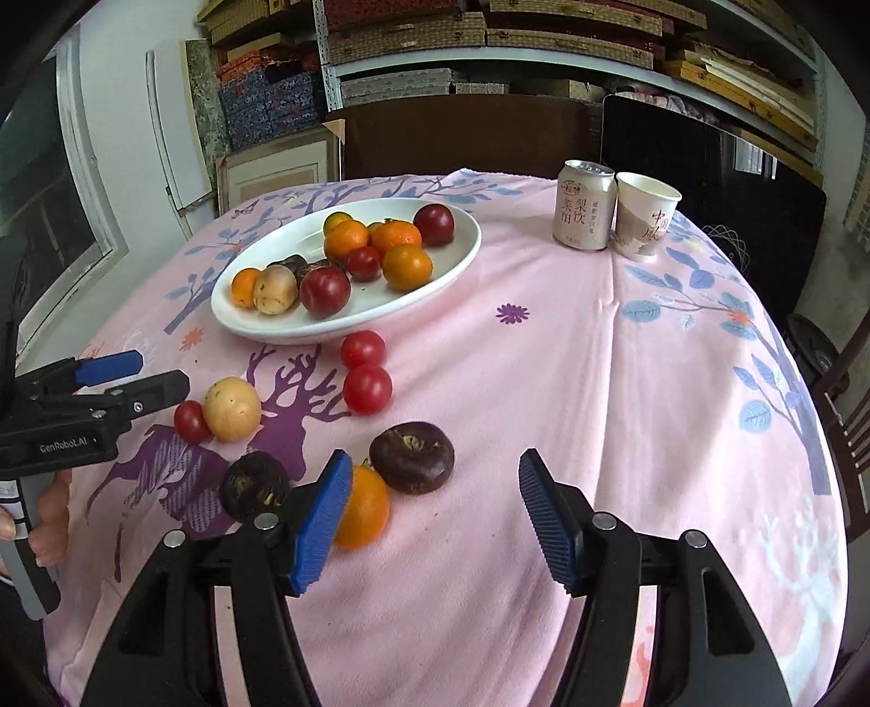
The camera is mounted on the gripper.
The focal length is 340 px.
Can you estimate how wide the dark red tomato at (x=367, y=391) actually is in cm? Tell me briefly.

Somewhere near 2.9 cm.

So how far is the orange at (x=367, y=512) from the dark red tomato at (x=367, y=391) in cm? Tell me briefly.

It comes to 7.2 cm.

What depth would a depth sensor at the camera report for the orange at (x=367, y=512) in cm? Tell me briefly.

That's 13.3 cm.

